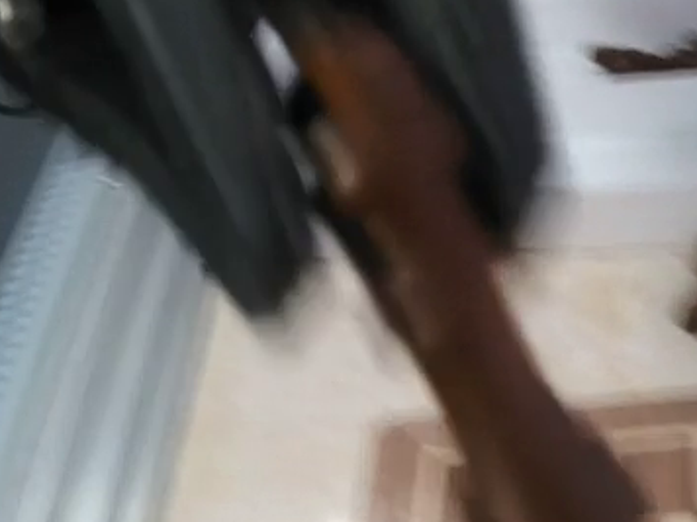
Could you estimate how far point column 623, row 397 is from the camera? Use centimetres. 36.2
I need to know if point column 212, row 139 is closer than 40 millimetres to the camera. no
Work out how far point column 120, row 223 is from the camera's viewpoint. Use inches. 21.3
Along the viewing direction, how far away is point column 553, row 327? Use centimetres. 39.8
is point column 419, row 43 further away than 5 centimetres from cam yes
